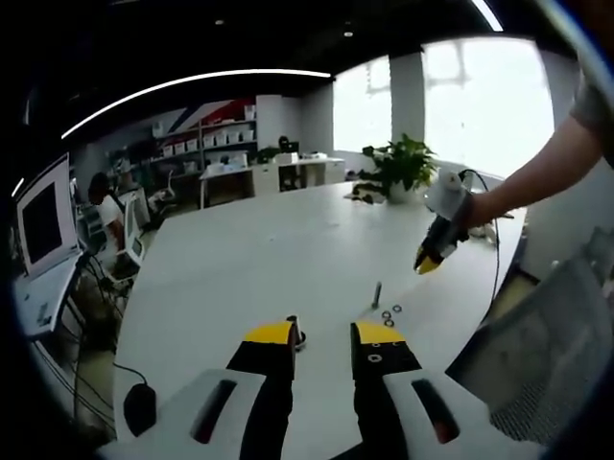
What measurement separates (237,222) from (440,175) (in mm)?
770

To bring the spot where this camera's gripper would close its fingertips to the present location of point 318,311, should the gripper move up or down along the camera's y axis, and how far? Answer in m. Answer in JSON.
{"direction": "down", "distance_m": 0.102}

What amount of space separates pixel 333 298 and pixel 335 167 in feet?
9.686

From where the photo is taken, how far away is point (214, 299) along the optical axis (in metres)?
0.399

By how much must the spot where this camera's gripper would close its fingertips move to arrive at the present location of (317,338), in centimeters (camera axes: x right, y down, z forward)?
(0.0, 13.1, 19.3)

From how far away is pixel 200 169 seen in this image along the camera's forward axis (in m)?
4.305

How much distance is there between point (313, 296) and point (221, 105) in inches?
220.60

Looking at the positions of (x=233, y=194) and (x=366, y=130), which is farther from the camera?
(x=233, y=194)

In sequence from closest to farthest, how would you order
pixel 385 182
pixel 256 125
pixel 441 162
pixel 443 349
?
pixel 443 349
pixel 385 182
pixel 441 162
pixel 256 125

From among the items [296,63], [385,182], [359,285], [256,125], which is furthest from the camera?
[256,125]

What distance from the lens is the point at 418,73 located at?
1.769 m

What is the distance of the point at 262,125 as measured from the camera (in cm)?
461.1

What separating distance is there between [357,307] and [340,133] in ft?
13.360

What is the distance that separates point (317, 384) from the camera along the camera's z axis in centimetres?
23.6

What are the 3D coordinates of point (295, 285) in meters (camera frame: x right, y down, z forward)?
(-0.055, 0.118, 0.453)

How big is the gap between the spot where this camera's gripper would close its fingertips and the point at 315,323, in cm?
25.2

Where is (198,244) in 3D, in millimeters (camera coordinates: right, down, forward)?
(-436, 40, 642)

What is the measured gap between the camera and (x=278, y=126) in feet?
15.744

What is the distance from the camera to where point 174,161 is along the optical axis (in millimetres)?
3904

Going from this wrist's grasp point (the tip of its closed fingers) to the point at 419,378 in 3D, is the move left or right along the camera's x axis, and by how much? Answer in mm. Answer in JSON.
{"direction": "right", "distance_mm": 40}

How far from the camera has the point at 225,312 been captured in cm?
36.6

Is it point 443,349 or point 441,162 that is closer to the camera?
point 443,349

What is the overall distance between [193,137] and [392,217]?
5.268 m

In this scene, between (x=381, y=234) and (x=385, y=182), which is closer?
(x=381, y=234)

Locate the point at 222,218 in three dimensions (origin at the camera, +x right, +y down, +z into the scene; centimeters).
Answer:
(-45.6, -7.4, 87.9)

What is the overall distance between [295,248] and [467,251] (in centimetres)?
57.3

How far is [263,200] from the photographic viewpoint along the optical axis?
3.633 ft
